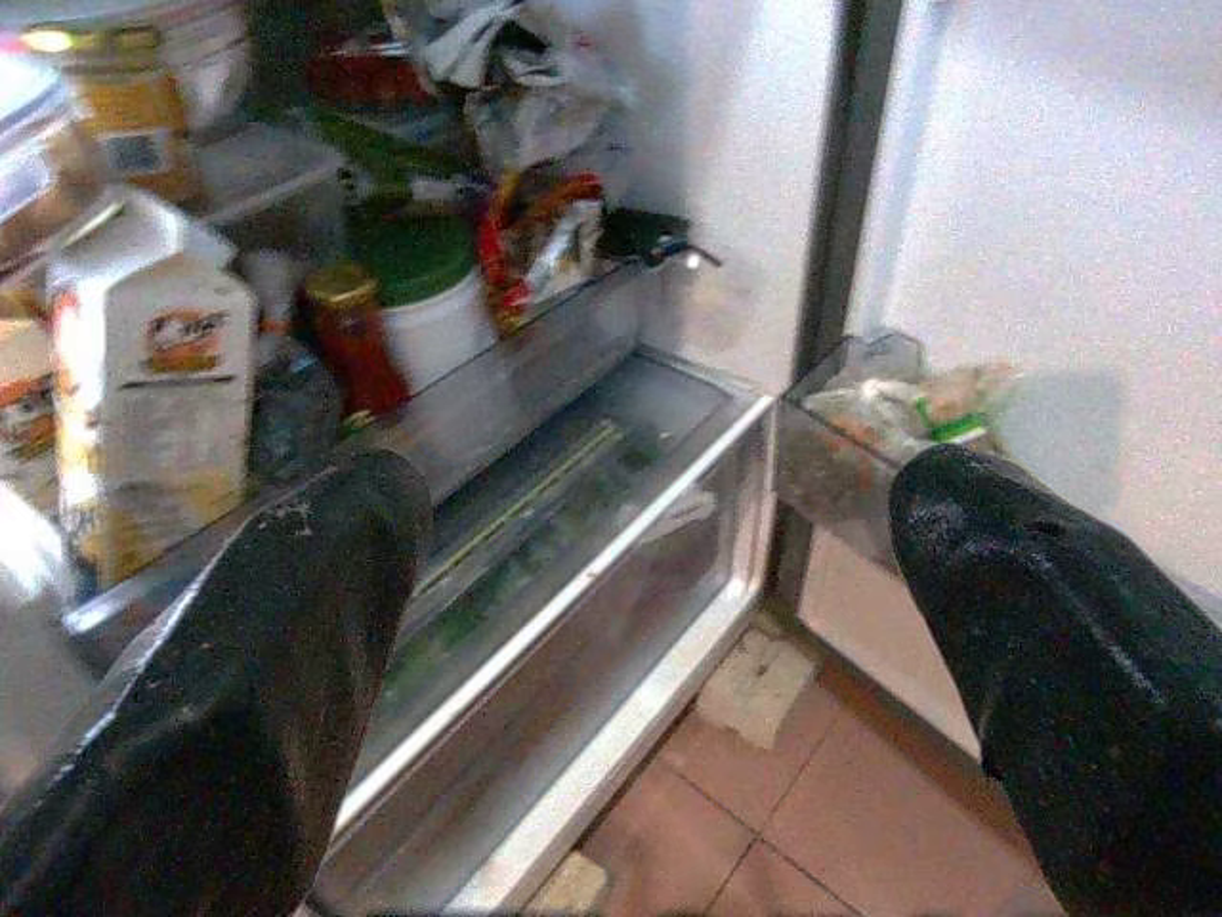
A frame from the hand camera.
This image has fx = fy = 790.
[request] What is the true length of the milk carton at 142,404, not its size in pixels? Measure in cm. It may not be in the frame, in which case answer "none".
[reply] 18.4 cm
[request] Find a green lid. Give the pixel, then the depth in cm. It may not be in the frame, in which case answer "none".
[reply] 422,256, 50.5 cm
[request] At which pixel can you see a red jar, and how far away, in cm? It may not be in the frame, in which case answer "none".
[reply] 354,344, 47.4 cm
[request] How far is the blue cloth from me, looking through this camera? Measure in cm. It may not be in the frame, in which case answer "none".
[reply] none
